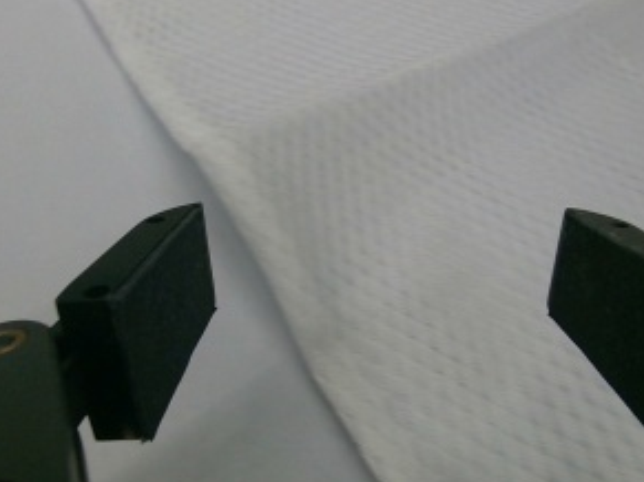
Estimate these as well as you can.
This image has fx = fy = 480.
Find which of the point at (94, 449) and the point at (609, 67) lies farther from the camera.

the point at (609, 67)

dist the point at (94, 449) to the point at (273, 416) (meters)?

0.048 m

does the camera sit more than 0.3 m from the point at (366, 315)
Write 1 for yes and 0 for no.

0

